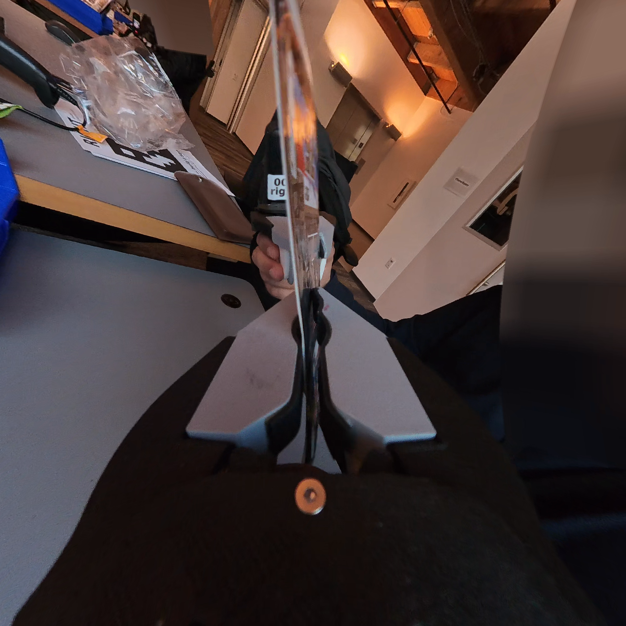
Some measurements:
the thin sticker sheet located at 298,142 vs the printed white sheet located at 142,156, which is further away The printed white sheet
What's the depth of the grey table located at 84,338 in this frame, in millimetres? 267 mm
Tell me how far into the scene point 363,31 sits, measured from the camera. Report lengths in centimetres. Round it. 459 cm
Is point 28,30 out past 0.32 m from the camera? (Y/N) Y
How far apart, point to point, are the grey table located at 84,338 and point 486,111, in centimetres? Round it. 341 cm
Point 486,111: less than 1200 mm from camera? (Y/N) N
